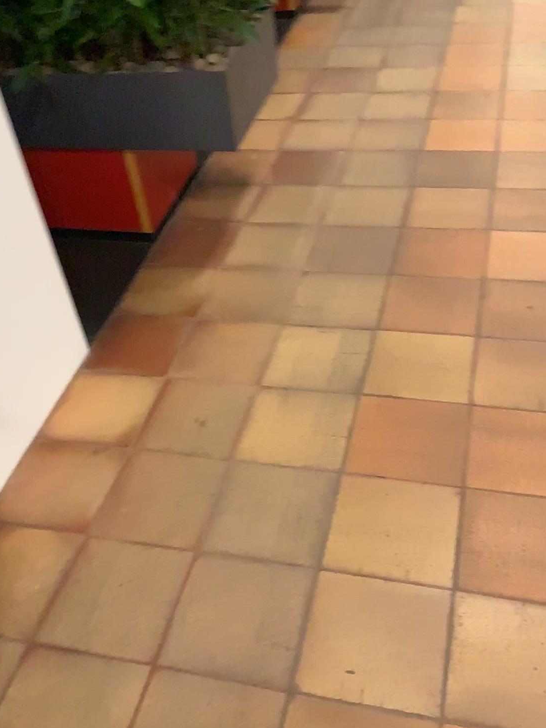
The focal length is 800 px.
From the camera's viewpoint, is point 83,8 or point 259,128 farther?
point 259,128

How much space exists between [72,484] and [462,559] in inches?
33.6

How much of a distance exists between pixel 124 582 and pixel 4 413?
480 mm

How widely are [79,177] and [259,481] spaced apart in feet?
4.06

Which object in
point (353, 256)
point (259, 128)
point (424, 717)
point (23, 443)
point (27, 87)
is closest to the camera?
point (424, 717)

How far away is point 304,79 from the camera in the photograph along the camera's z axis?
134 inches

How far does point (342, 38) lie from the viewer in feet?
12.3

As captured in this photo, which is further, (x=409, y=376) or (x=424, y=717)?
(x=409, y=376)

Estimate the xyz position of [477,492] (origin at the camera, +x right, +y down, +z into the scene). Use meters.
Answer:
(0.42, 0.26, 1.64)

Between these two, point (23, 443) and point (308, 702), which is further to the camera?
point (23, 443)

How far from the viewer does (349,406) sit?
1.87 meters

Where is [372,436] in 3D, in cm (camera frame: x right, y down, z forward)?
(22, 16, 179)

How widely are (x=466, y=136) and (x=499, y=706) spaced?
2.09 m

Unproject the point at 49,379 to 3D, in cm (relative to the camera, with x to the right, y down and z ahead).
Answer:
(-54, 4, 192)

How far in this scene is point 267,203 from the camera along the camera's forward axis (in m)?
2.62

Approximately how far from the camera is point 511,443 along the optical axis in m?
1.73

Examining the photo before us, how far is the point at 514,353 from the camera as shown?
1.95 meters

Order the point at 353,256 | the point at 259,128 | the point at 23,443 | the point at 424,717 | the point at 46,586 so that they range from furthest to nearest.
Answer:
the point at 259,128, the point at 353,256, the point at 23,443, the point at 46,586, the point at 424,717

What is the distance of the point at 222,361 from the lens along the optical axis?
2048 mm

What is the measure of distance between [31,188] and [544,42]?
7.59ft

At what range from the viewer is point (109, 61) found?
2.22 metres

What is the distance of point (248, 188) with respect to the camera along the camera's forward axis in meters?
2.70

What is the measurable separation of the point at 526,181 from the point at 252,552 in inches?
63.4
